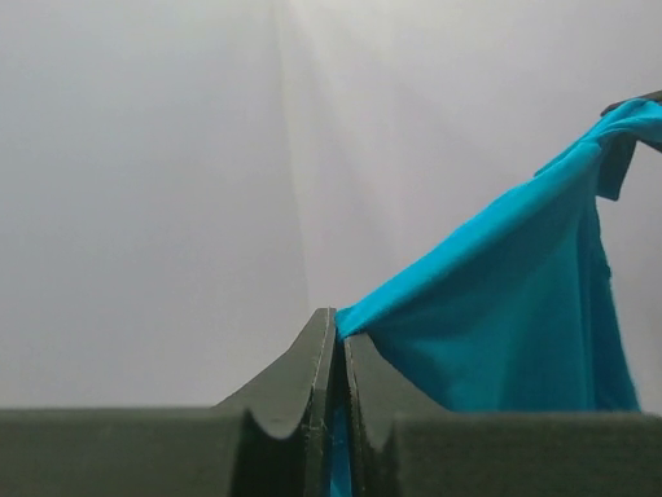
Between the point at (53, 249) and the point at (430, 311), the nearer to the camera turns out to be the point at (430, 311).
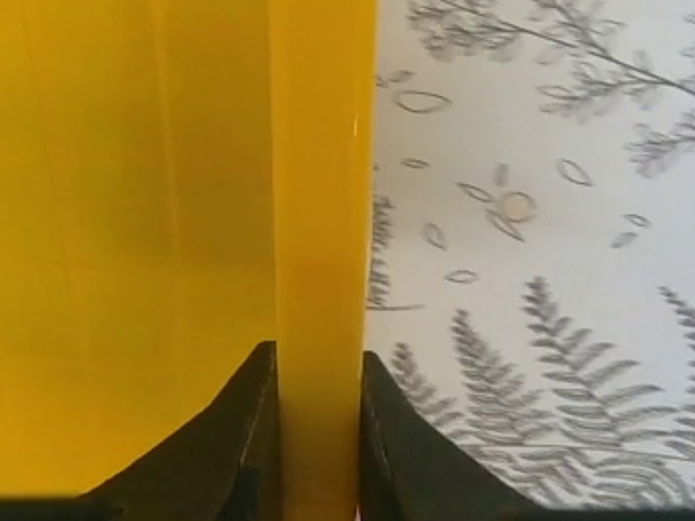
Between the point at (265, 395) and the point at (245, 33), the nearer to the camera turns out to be the point at (265, 395).
